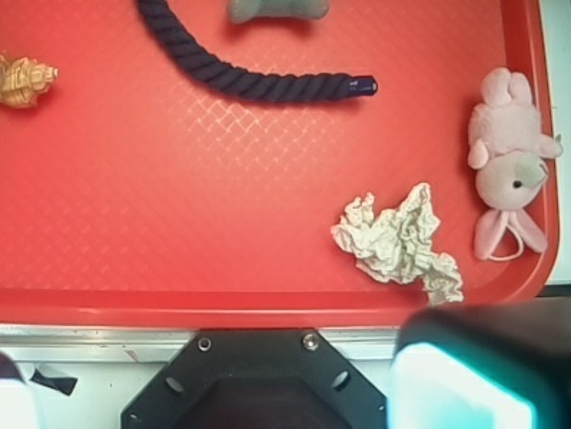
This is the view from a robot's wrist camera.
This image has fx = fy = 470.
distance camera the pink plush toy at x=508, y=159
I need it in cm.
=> 28.4 centimeters
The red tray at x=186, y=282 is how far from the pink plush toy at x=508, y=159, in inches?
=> 7.9 inches
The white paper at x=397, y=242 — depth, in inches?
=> 11.0 inches
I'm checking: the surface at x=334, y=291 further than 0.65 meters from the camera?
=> no
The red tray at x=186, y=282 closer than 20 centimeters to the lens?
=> no
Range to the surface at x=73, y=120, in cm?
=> 26.8 centimeters
